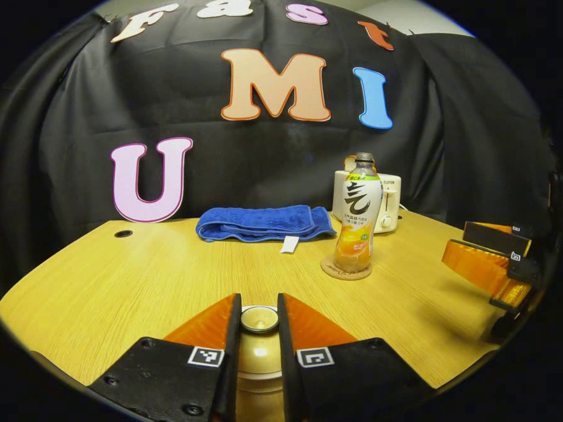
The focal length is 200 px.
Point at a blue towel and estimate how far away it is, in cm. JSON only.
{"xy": [254, 225], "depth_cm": 50.3}
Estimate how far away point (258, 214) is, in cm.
56.6
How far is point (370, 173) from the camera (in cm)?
27.6
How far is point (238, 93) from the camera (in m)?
0.586
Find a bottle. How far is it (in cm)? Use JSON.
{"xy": [361, 184], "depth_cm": 27.4}
